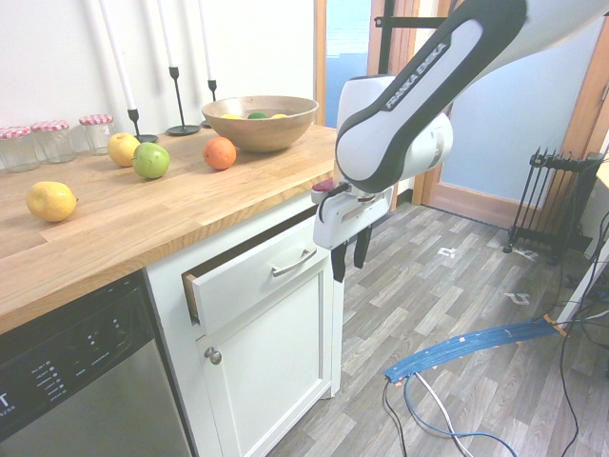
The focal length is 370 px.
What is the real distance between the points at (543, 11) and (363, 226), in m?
0.388
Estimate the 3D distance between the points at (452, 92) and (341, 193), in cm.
24.6
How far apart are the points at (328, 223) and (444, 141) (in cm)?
19.8
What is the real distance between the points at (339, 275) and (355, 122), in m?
0.312
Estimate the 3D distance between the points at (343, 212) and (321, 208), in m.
0.042
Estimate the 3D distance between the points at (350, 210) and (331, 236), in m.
0.058
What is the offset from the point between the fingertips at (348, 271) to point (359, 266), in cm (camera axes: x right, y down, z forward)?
2.2, -1.0, 1.2
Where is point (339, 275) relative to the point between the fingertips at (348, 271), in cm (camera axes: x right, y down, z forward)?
-2.1, 0.4, -2.9
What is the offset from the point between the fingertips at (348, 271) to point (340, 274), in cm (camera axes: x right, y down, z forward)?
-1.9, 0.1, -3.2
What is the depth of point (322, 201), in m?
0.557
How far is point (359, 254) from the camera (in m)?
0.709
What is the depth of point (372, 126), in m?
0.430
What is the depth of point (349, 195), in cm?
59.9
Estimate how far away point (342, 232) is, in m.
0.600
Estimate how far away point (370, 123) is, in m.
0.432
